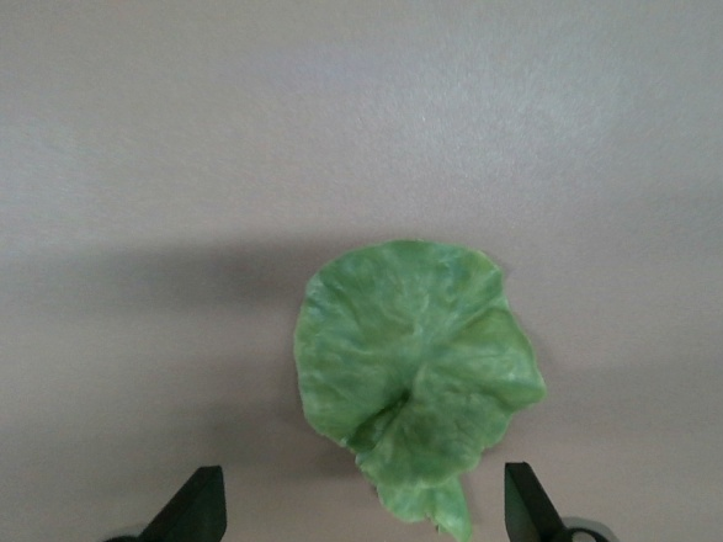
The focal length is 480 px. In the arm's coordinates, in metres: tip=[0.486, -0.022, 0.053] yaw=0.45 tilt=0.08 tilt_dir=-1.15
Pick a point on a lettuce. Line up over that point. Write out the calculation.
Lettuce: at (411, 370)
Where the gripper would land: (372, 406)
Offset right in the picture ≈ 0.018 m
Offset up in the picture ≈ 0.017 m
Picture right, in the arm's axes = (cos(yaw), sin(yaw)) = (cos(0.45), sin(0.45)) = (0.900, 0.435)
Picture up, in the arm's axes = (-sin(yaw), cos(yaw)) = (-0.435, 0.900)
Move = offset right * picture right + offset up * picture up = 0.018 * (0.900, 0.435) + 0.017 * (-0.435, 0.900) = (0.009, 0.023) m
Goal = tip + move = (0.486, -0.022) + (0.009, 0.023) = (0.495, 0.001) m
Distance to move = sqrt(0.009^2 + 0.023^2) = 0.025 m
Lined up before moving (within 0.02 m)? 0.025 >= 0.02, so no
